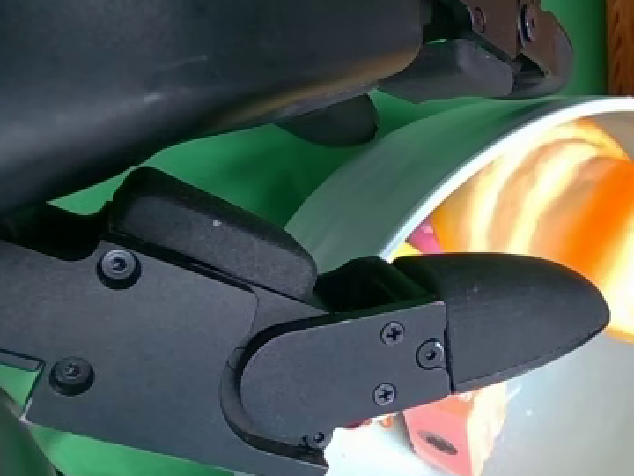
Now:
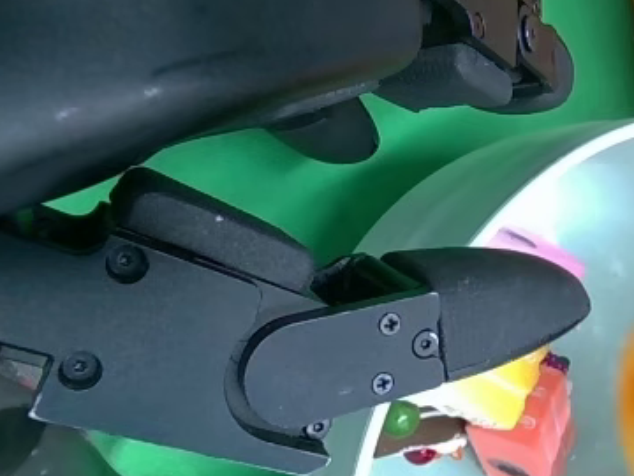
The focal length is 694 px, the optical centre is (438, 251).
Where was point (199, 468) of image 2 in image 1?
[136, 465]
